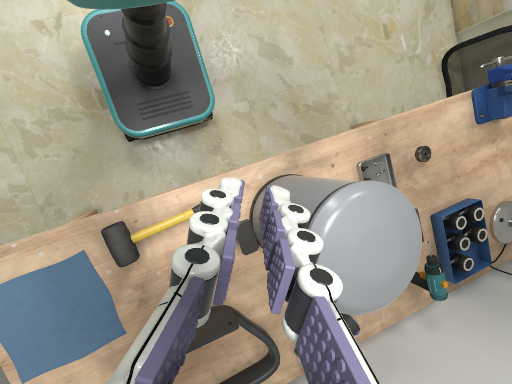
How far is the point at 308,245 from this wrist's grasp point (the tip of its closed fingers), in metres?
0.045

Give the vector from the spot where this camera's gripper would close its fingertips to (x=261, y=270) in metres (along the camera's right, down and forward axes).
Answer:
(0.018, 0.221, 0.708)

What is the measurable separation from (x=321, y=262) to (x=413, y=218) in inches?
7.76

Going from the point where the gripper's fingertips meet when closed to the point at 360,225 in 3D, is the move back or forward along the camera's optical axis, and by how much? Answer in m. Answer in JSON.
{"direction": "forward", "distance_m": 0.336}

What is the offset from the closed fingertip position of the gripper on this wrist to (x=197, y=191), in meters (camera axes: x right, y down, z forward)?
(-0.156, -0.013, 0.631)

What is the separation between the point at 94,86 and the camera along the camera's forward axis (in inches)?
57.18

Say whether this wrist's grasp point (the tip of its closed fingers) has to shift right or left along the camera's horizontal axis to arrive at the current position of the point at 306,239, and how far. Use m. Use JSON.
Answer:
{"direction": "right", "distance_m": 0.022}

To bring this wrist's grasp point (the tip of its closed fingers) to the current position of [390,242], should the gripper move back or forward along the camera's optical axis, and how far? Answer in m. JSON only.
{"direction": "forward", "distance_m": 0.352}

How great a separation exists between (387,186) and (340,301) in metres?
0.220

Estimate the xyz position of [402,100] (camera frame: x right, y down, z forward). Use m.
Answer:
(1.016, -0.634, 2.003)

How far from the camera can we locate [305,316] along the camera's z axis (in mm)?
93

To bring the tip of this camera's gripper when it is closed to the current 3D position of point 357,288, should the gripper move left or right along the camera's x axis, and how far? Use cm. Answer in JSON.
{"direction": "right", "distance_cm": 17.6}

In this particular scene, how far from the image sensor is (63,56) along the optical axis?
55.20 inches

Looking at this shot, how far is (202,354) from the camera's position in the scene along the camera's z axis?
0.828 metres

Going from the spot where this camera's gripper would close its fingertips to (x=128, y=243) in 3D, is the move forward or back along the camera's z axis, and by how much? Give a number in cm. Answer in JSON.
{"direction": "forward", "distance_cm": 54.6}

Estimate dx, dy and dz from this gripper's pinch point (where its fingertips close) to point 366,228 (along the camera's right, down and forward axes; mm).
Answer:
(188, 49, 337)

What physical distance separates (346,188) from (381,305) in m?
0.227

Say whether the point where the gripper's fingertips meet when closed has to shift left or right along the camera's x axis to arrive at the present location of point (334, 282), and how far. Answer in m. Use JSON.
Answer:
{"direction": "right", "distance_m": 0.027}

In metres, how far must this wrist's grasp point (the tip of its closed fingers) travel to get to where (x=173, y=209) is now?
0.655

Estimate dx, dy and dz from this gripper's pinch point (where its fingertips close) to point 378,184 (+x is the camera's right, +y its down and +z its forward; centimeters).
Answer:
(22.0, -2.5, 36.5)
